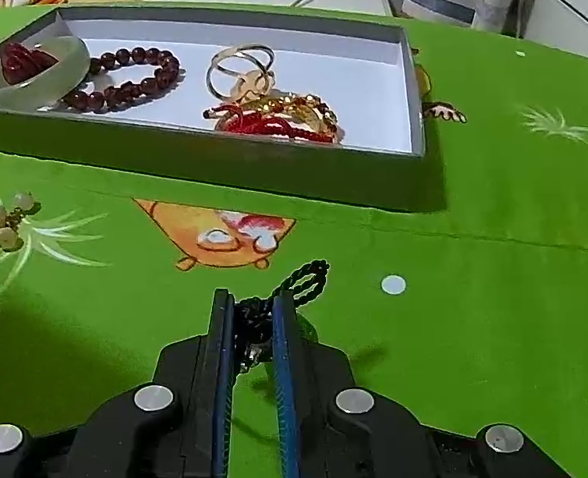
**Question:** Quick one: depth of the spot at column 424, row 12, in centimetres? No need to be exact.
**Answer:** 83 centimetres

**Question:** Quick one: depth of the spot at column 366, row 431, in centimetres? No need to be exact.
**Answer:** 7 centimetres

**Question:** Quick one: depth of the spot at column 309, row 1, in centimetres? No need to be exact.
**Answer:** 88 centimetres

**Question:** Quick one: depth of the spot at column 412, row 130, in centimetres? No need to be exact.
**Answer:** 24 centimetres

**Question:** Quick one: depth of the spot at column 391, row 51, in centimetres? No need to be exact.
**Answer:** 33 centimetres

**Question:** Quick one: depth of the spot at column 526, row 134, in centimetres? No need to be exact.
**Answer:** 29 centimetres

